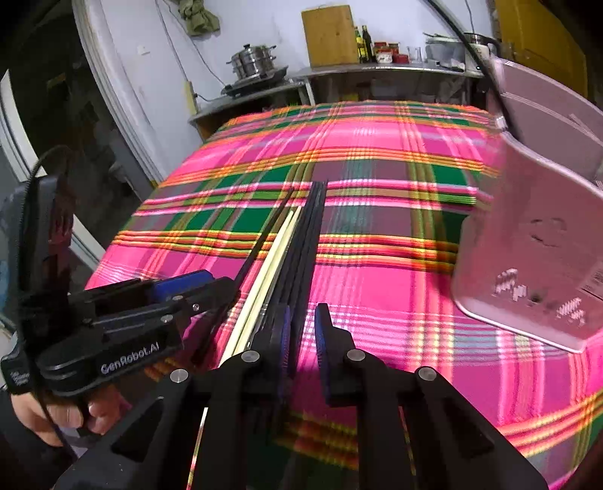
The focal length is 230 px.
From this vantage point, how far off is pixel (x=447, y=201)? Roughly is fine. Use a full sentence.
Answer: The camera sees pixel (x=447, y=201) at a depth of 18 cm.
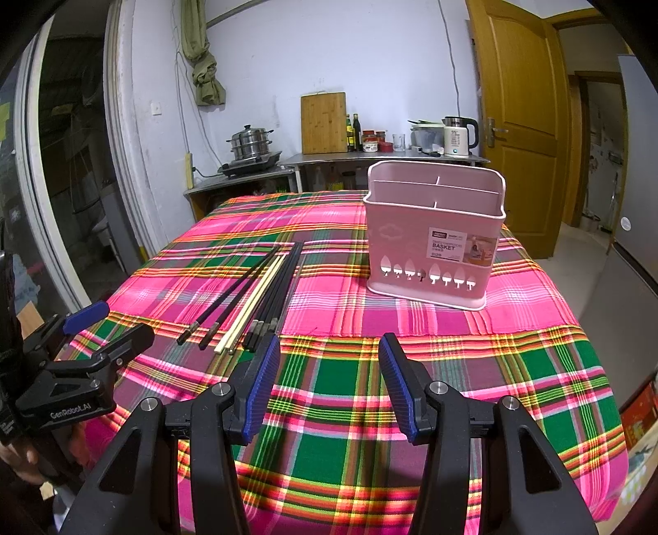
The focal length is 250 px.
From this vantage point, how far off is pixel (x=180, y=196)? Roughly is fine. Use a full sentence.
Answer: The camera sees pixel (x=180, y=196) at a depth of 133 cm.
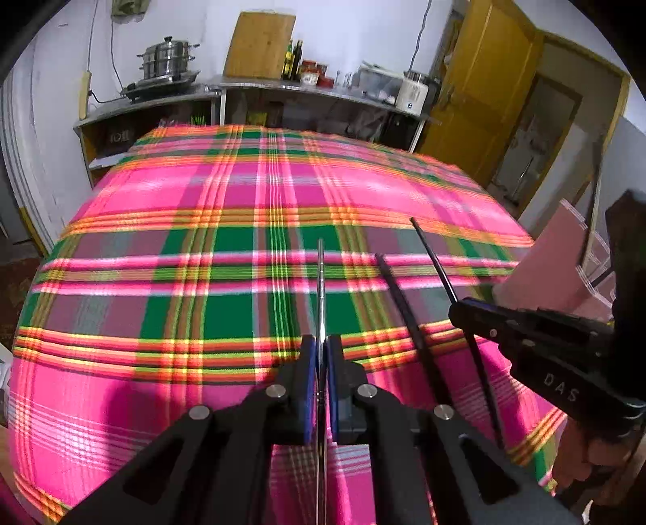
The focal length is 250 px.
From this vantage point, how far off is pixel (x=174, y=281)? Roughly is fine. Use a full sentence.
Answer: The camera sees pixel (x=174, y=281) at a depth of 17 cm.
